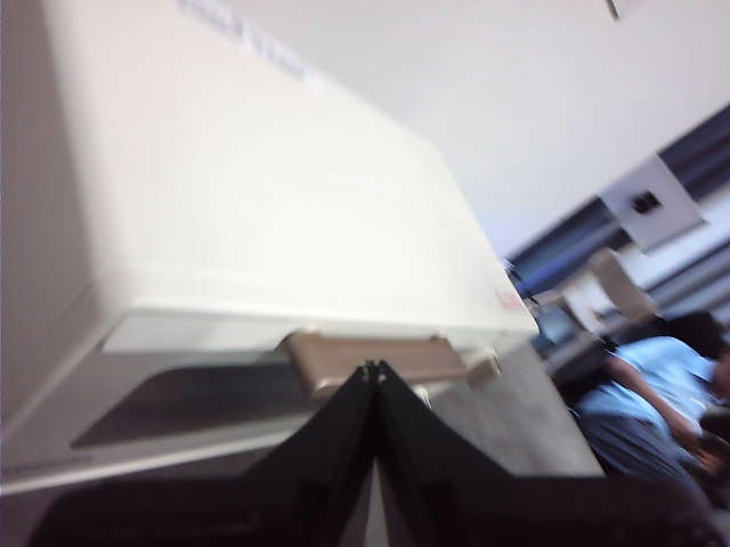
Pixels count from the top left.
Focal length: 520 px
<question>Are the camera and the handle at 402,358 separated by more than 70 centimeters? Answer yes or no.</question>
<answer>no</answer>
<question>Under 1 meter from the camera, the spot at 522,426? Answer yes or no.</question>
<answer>yes</answer>
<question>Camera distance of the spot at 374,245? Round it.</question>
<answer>28 centimeters</answer>
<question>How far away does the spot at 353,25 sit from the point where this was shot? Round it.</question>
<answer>74 centimeters</answer>
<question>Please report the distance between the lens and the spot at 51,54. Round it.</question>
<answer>19 centimeters</answer>
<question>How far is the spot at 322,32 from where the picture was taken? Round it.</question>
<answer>73 centimeters</answer>
